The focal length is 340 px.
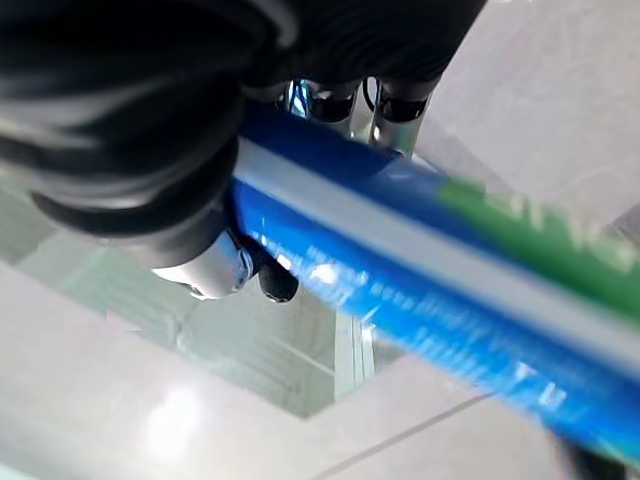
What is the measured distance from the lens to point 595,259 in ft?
0.28

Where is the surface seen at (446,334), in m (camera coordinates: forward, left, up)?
(0.086, -0.032, -0.024)

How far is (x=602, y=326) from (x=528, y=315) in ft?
0.06

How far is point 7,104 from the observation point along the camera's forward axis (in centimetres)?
4.2

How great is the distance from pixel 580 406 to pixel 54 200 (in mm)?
119

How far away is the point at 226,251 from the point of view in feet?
0.31

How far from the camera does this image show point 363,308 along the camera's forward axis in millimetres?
94

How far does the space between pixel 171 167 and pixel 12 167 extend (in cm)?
2.3

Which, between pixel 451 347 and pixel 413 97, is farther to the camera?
pixel 413 97

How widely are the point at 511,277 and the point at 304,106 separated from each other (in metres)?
0.10

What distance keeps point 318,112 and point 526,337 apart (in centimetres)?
9.5

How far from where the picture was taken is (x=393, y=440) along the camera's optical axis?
2.726 ft

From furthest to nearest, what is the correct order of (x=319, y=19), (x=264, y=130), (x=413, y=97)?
(x=413, y=97)
(x=264, y=130)
(x=319, y=19)

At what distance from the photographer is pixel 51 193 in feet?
0.18

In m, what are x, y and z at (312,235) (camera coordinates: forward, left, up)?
(0.092, 0.002, 0.001)

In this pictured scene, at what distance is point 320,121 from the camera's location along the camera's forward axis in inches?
4.97

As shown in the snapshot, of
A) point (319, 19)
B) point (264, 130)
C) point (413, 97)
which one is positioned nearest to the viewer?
point (319, 19)

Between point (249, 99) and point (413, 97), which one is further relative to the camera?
point (413, 97)

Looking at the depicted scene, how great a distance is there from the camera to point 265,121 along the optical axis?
0.09 meters

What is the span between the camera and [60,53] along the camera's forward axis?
41 millimetres

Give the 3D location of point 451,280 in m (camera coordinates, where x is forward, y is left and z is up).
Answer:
(0.073, -0.028, -0.009)

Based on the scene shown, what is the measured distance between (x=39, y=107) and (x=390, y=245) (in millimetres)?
69

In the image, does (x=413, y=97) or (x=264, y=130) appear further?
(x=413, y=97)
